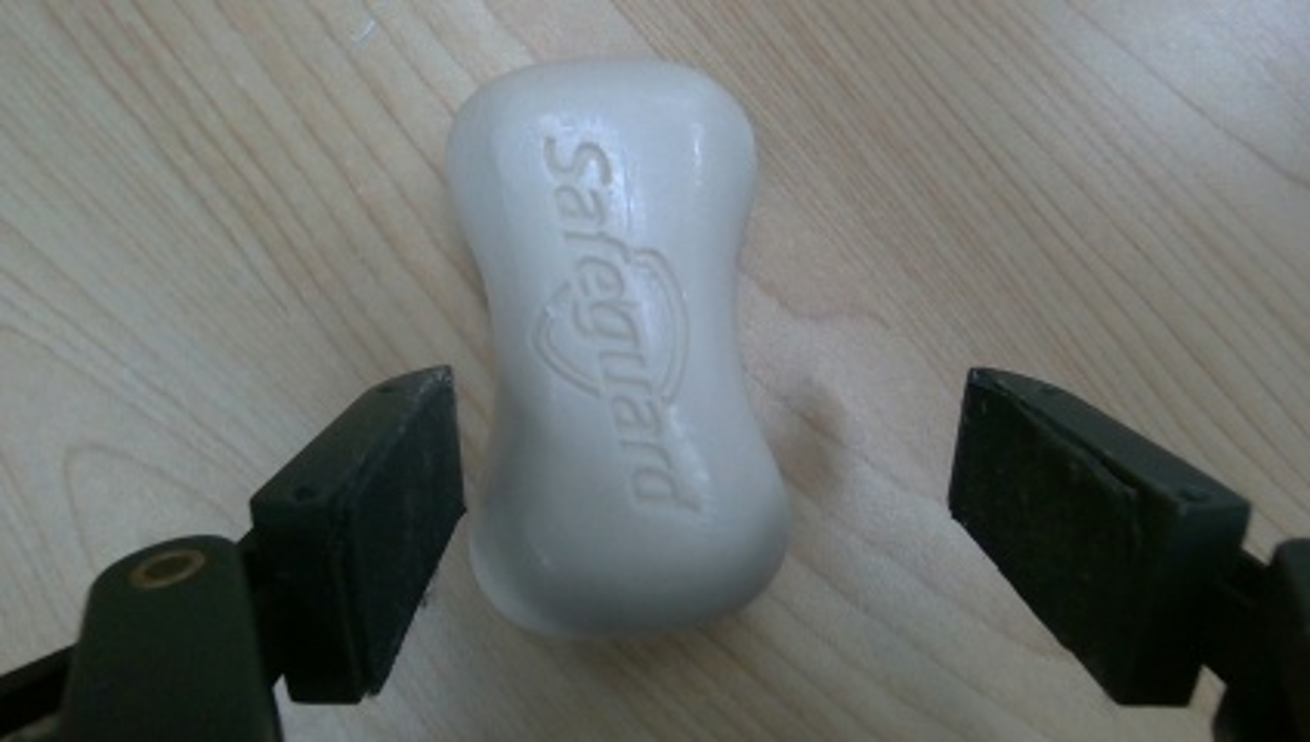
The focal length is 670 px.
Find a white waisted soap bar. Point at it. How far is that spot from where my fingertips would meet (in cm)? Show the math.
Where the fingertips would meet: pixel (707, 409), depth ≈ 11.2 cm
White waisted soap bar: pixel (628, 514), depth ≈ 9.6 cm
Ahead = object depth - fingertip depth = 9.6 - 11.2 = -1.6 cm
Right of the fingertips ≈ -1.2 cm
Down from the fingertips ≈ 1.4 cm
Straight-line distance = sqrt(ahead^2 + right^2 + down^2) = sqrt((-1.6)^2 + (-1.2)^2 + 1.4^2) = 2.4 cm
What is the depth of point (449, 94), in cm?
12.8
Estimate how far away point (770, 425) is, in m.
0.128
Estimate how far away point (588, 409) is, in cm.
9.6
